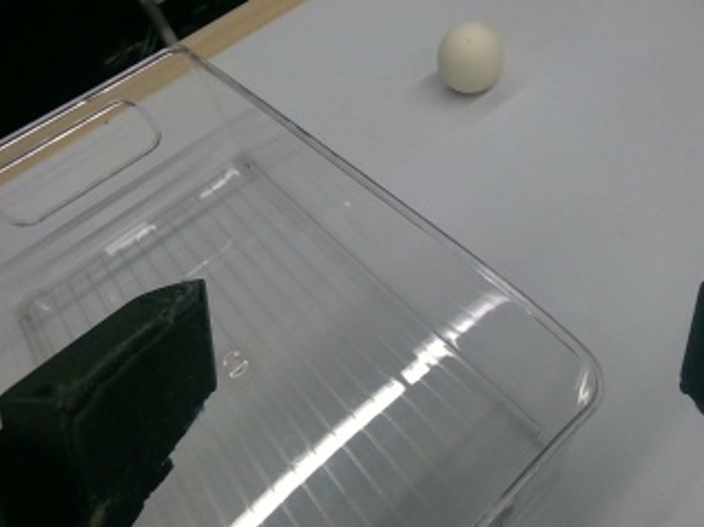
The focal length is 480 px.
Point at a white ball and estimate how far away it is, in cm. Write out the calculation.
Position in the image: (472, 43)
Edges: (439, 57), (501, 57)
Size in pixels = 501 - 439 = 62 px
True size: about 3.7 cm
Depth = focal length * true size / size in pixels = 480 * 3.7 / 62 = 28.6 cm
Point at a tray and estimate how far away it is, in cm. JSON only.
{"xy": [406, 393], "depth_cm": 20.7}
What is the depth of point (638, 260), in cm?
22.6
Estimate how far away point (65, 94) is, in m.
1.234
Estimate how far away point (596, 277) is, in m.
0.225
